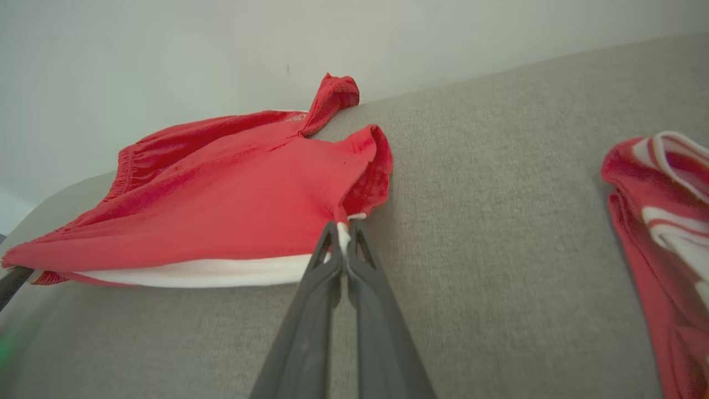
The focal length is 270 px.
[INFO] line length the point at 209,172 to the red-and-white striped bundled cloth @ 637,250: 313 mm
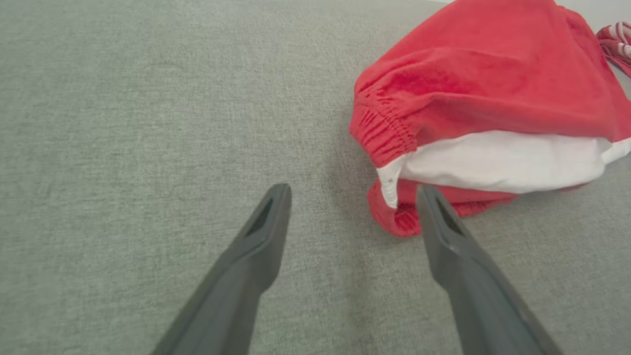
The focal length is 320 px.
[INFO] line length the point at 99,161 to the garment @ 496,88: 218 mm
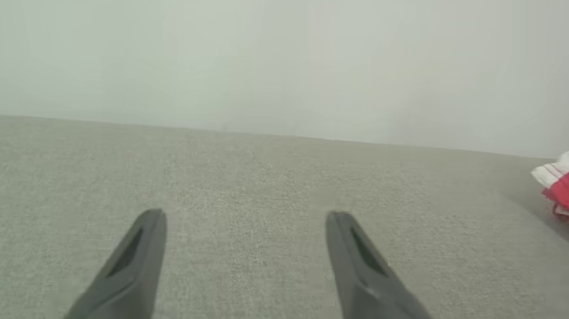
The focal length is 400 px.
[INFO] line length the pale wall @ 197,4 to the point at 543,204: 441 mm
